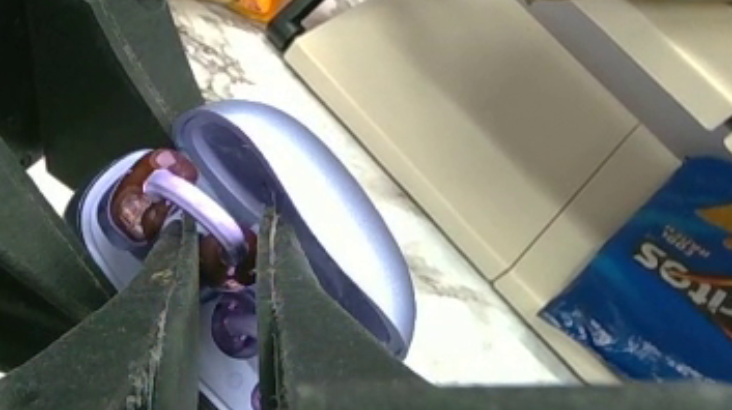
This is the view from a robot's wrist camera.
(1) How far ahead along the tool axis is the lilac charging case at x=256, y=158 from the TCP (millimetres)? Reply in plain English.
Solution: The remaining forward travel before the fingers are even with the lilac charging case at x=256, y=158 is 10mm.
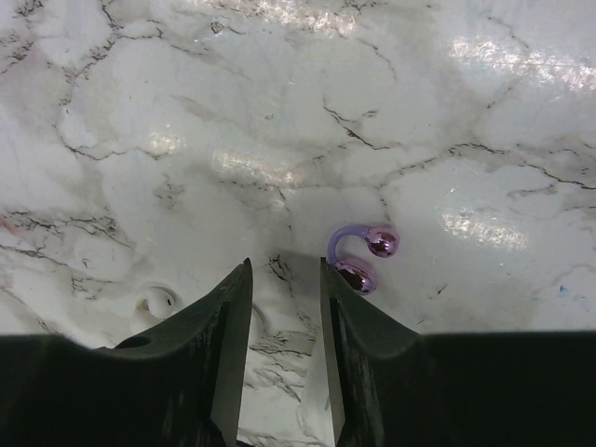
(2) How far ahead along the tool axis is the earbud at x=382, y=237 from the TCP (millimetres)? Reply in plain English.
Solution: The remaining forward travel before the fingers are even with the earbud at x=382, y=237 is 11mm.
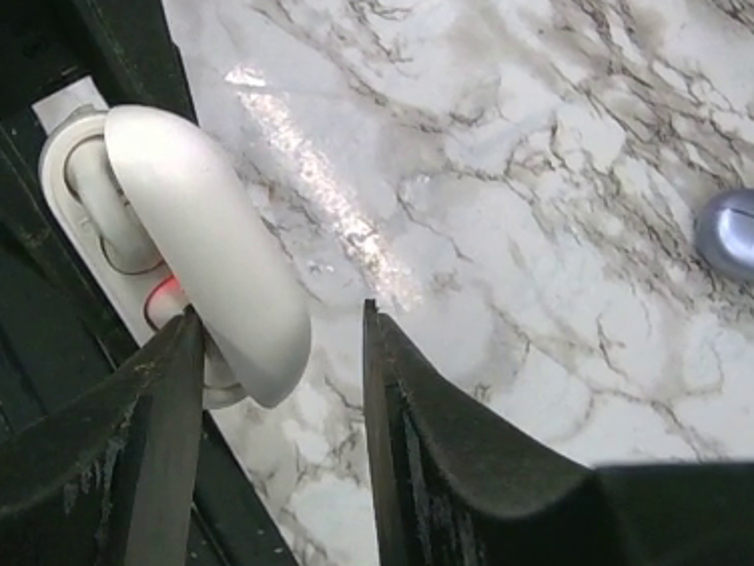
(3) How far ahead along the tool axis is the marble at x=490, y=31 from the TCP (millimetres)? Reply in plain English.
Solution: The remaining forward travel before the fingers are even with the marble at x=490, y=31 is 300mm.
